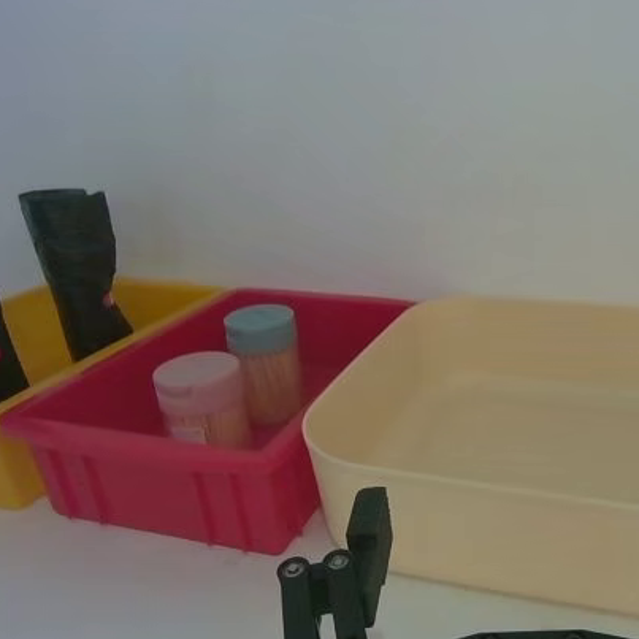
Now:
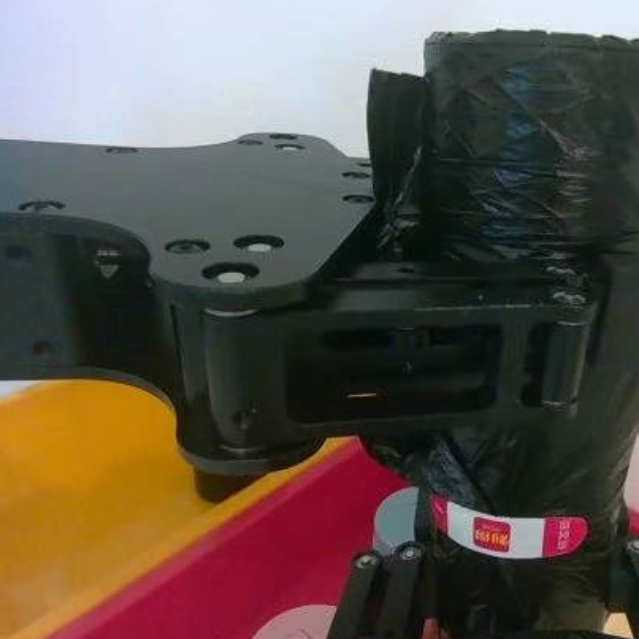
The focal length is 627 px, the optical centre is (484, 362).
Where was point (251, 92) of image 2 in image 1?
[72, 94]
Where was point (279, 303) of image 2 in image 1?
moved
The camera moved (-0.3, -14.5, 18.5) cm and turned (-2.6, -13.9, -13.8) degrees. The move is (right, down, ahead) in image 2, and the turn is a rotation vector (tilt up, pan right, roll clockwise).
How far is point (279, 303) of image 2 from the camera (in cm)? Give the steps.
In image 1: it moved, so can't triangulate
Depth ≈ 9.0 cm
